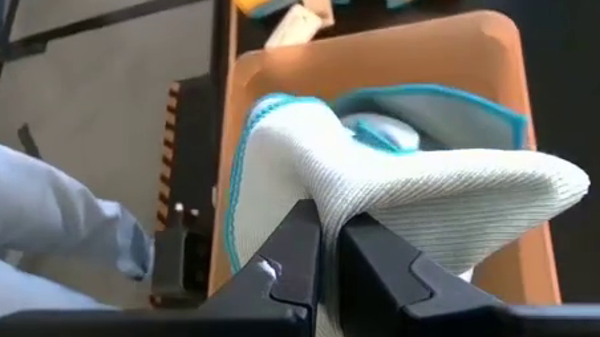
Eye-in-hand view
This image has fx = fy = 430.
Give an estimate of the distance between the surface at [375, 276] and the tan-brown basket near [506, 45]. Answer in mm.
Answer: 227 mm
Which of these two is further from the camera: the tan-brown basket near [506, 45], the pale blue towel near [401, 199]?
Answer: the tan-brown basket
Estimate depth: the surface at [556, 219]. Answer in mm.
Answer: 273 mm
I'd like the distance from the camera to the surface at [393, 35]. Answer in mm.
Answer: 273 mm
Report the depth value at the surface at [45, 333]. Answer in mm.
Answer: 33 mm
